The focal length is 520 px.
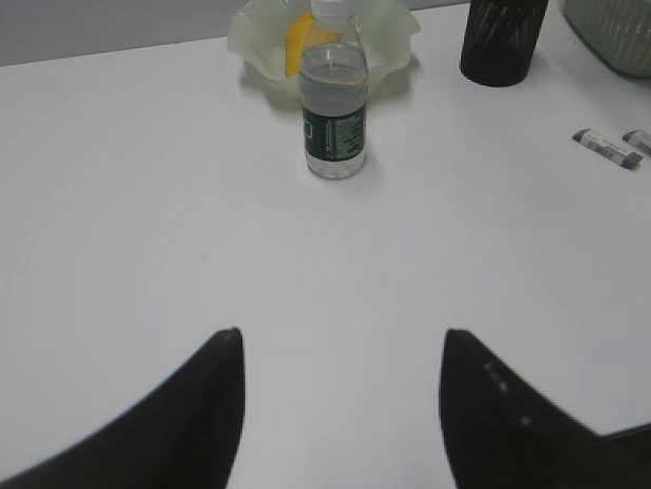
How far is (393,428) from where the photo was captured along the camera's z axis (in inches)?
13.63

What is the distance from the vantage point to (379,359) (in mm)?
377

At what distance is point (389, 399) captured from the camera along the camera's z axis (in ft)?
1.176

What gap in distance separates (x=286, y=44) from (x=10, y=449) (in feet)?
1.530

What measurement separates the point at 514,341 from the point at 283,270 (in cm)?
18.5

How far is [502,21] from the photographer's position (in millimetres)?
532

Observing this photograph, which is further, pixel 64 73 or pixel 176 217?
pixel 64 73

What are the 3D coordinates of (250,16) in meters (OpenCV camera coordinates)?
(-0.088, -0.267, 0.607)

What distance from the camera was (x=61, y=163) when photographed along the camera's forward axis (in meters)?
0.520

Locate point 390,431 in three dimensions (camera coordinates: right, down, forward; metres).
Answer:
(0.042, 0.121, 0.345)

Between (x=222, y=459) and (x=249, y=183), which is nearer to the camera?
(x=222, y=459)

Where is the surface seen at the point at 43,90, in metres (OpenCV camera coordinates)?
(-0.322, -0.175, 0.599)

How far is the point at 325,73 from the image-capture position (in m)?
0.418

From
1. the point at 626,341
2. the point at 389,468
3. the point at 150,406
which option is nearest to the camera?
the point at 150,406

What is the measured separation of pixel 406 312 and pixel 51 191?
347 mm

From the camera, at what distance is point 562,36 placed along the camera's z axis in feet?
2.131

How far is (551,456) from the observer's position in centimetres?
7.1

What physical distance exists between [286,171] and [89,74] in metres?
0.296

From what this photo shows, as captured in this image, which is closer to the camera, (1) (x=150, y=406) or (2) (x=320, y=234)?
(1) (x=150, y=406)

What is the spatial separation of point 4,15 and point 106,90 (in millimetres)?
143

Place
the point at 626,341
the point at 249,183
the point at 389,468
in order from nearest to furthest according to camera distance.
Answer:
the point at 389,468 < the point at 626,341 < the point at 249,183

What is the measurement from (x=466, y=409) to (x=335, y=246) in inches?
13.65

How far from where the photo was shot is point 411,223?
45.8cm
